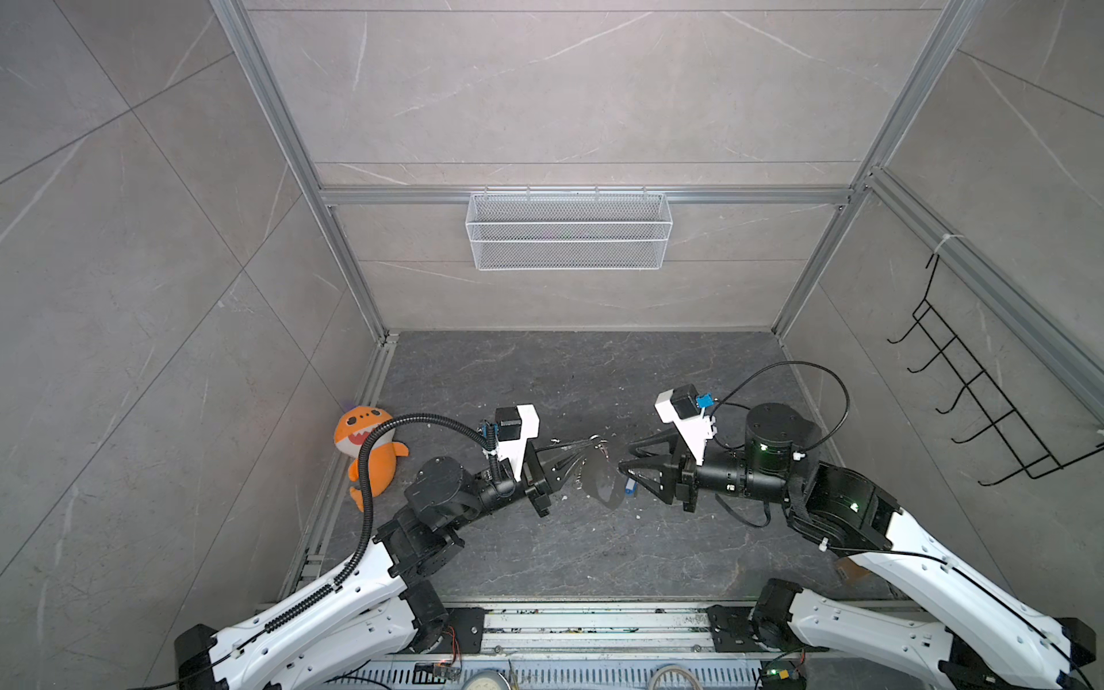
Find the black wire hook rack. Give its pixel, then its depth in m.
(951, 350), 0.737 m
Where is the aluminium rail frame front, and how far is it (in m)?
(660, 644), 0.740 m
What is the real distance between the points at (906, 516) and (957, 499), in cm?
44.9
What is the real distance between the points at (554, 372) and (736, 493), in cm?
68.5
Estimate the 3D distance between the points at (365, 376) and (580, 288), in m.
0.656
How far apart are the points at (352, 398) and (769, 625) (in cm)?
107.1
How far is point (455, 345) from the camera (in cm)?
120.9
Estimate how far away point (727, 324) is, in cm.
124.9
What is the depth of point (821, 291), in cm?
109.7
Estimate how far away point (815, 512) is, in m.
0.439
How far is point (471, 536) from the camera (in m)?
0.856
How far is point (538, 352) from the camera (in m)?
1.190
